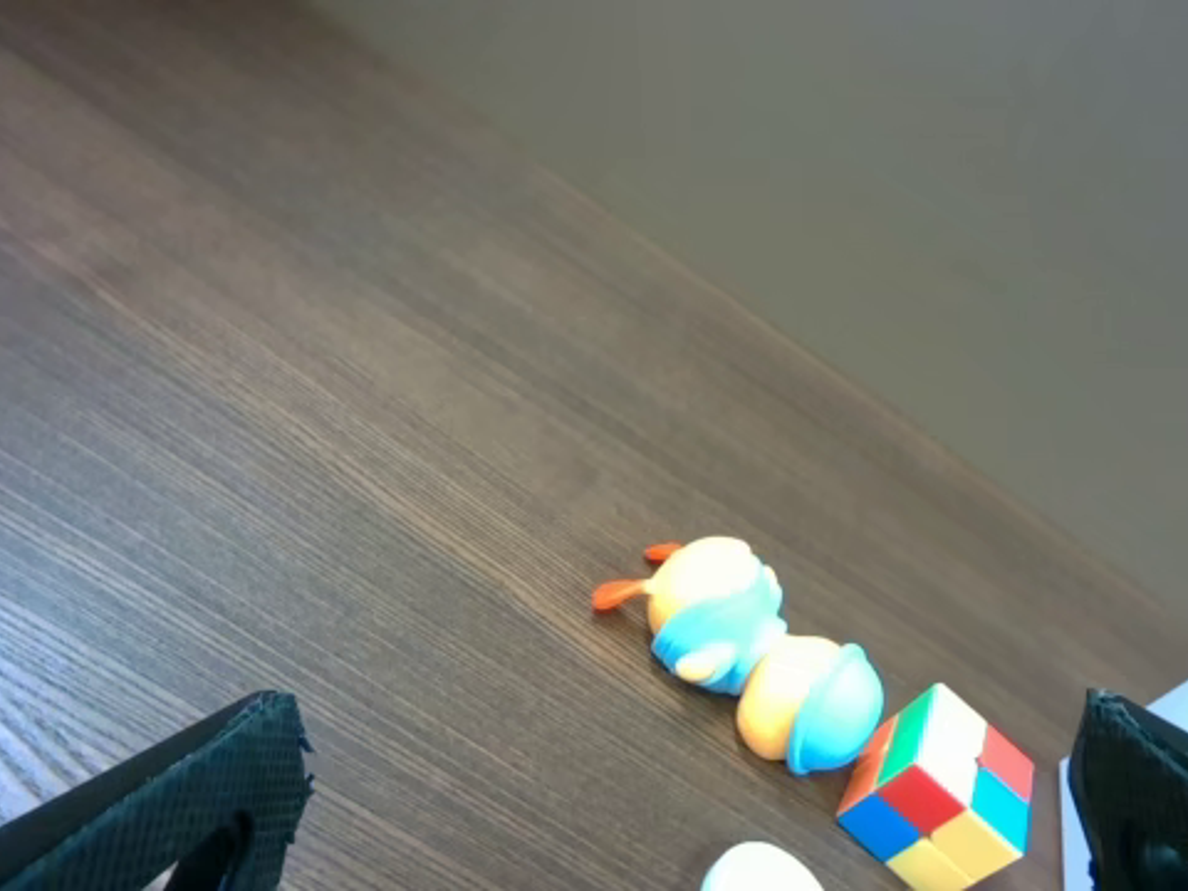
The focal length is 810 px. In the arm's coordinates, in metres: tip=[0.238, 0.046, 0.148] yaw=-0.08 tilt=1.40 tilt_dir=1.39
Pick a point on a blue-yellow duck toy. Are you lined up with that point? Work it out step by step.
Blue-yellow duck toy: pixel (803, 681)
Where the gripper would land if lowered straight down: below the image
Offset right in the image: about 0.122 m
Offset up in the image: about 0.130 m
Image right, in the arm's axes = (cos(yaw), sin(yaw)) = (cos(-0.08), sin(-0.08)) = (0.997, -0.080)
Image up, in the arm's axes = (-sin(yaw), cos(yaw)) = (0.080, 0.997)
Move = offset right * image right + offset up * image up = 0.122 * (0.997, -0.080) + 0.130 * (0.080, 0.997) = (0.132, 0.120) m
Goal = tip + move = (0.238, 0.046) + (0.132, 0.120) = (0.370, 0.166) m
Length of the move = sqrt(0.132^2 + 0.120^2) = 0.178 m
Lined up (within 0.02 m)? 0.178 >= 0.02, so no
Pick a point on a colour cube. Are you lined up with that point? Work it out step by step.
Colour cube: pixel (934, 808)
Where the gripper would land if lowered straight down: below the image
Offset right in the image: about 0.175 m
Offset up in the image: about 0.094 m
Image right, in the arm's axes = (cos(yaw), sin(yaw)) = (cos(-0.08), sin(-0.08)) = (0.997, -0.080)
Image up, in the arm's axes = (-sin(yaw), cos(yaw)) = (0.080, 0.997)
Move = offset right * image right + offset up * image up = 0.175 * (0.997, -0.080) + 0.094 * (0.080, 0.997) = (0.182, 0.080) m
Goal = tip + move = (0.238, 0.046) + (0.182, 0.080) = (0.420, 0.126) m
Length of the move = sqrt(0.182^2 + 0.080^2) = 0.199 m
Lined up (within 0.02 m)? 0.199 >= 0.02, so no
